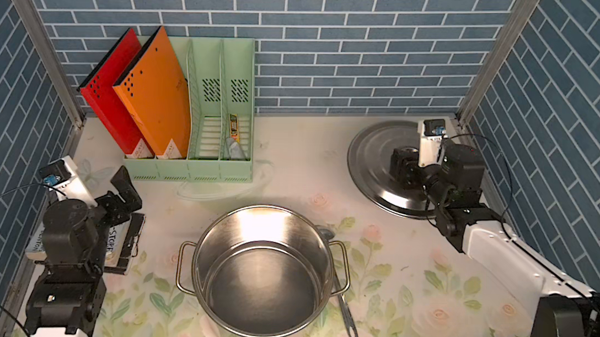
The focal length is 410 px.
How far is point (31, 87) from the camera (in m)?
1.021
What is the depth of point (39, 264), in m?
0.917
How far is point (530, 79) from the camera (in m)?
0.982
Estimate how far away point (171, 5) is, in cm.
98.7
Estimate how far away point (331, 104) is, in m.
1.247
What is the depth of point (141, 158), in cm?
103.1
